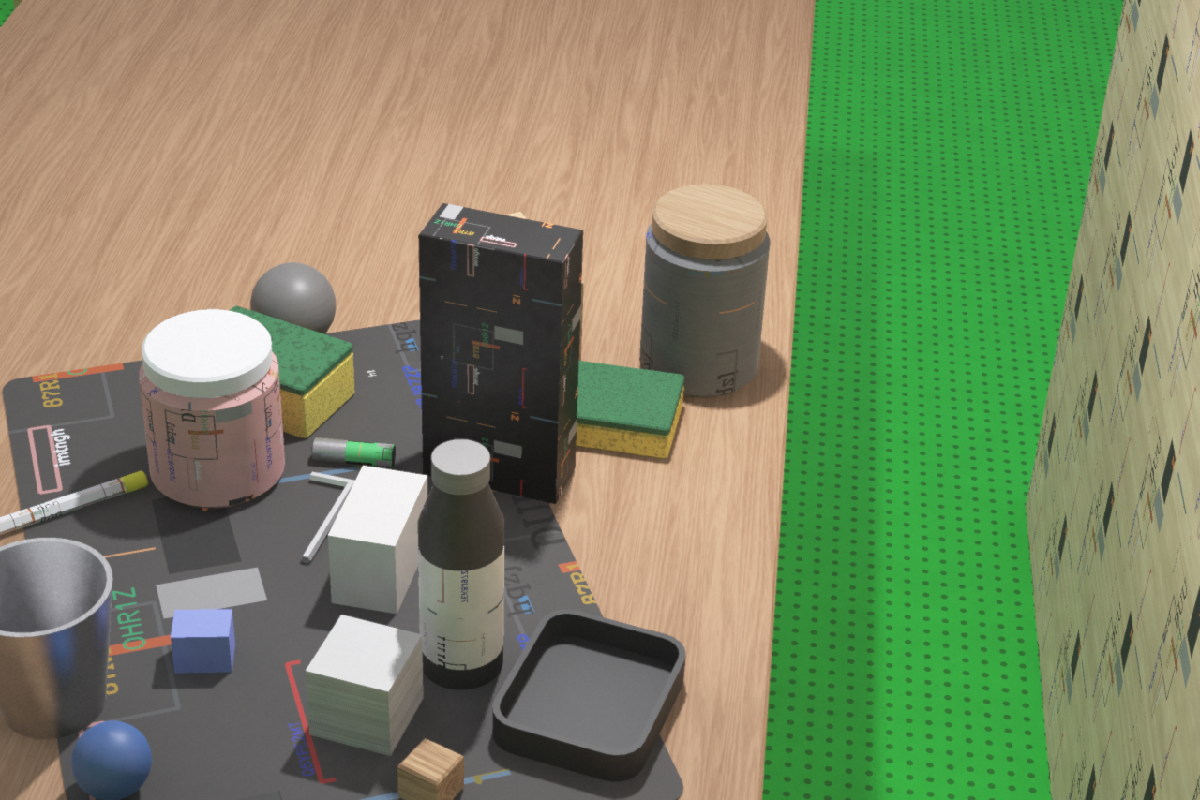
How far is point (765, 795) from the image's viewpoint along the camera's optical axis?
6.568 feet

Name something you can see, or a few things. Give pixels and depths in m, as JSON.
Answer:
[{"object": "hex key", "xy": [331, 514], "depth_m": 1.247}, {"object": "cup", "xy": [64, 658], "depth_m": 1.058}]

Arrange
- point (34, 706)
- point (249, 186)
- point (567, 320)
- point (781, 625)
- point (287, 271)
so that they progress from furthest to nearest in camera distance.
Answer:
1. point (781, 625)
2. point (249, 186)
3. point (287, 271)
4. point (567, 320)
5. point (34, 706)

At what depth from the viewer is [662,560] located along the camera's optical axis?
48.55 inches

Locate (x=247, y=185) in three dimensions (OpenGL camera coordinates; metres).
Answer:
(-0.266, 0.162, -1.576)

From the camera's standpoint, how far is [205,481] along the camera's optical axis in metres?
1.238

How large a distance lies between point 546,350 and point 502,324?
0.029 m

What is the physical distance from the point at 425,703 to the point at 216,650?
0.117 meters

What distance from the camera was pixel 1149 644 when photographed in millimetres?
1612

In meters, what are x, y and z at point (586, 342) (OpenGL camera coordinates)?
(-0.009, 0.039, -1.418)

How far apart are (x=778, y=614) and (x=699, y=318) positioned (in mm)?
941

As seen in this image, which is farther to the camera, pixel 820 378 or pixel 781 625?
pixel 820 378

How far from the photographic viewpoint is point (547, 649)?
3.808 feet

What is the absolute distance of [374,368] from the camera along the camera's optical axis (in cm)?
138.3

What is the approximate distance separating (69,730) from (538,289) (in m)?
0.351

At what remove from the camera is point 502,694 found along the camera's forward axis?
3.630 feet

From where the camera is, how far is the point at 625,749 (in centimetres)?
107.6

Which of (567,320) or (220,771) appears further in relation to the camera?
(567,320)
